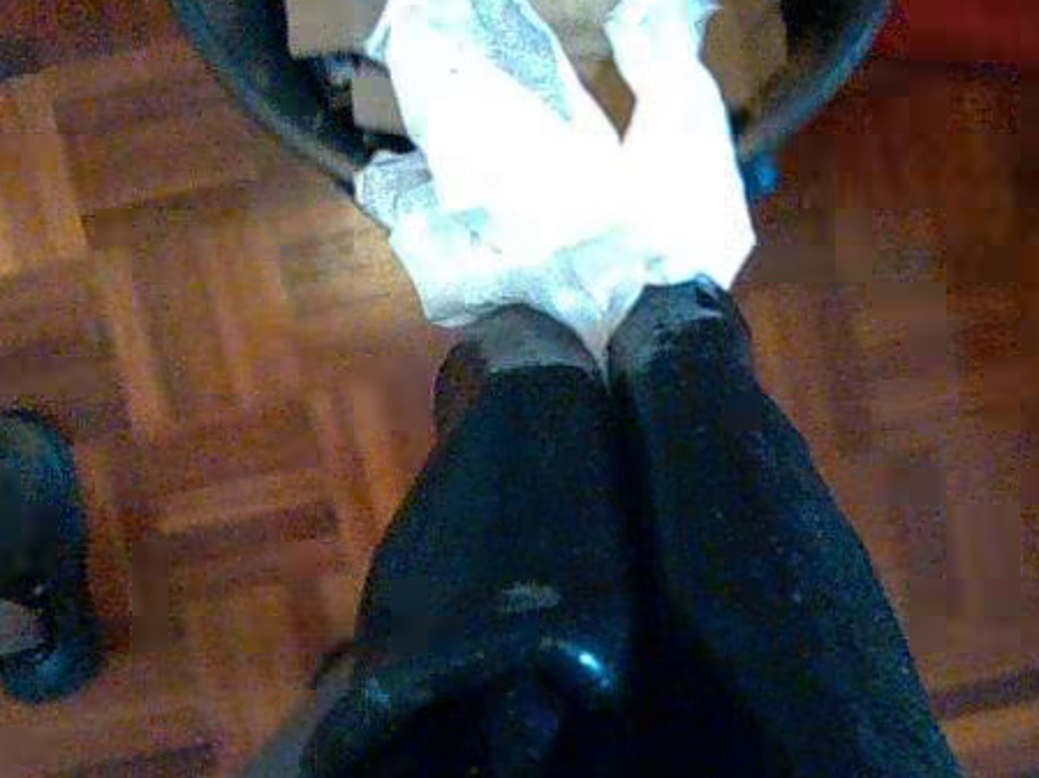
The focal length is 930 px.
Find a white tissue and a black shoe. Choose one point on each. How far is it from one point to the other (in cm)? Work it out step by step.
White tissue: pixel (521, 202), depth ~ 8.9 cm
Black shoe: pixel (17, 475), depth ~ 61.4 cm
Gap across the image ~ 37.2 cm
Depth gap = 61.4 - 8.9 = 52.5 cm
Total distance = sqrt(gap across the image**2 + depth gap**2) = sqrt(37.2**2 + 52.5**2) = 64.3 cm
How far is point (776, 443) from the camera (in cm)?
6.5
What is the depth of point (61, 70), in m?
0.611
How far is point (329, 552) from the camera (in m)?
0.646
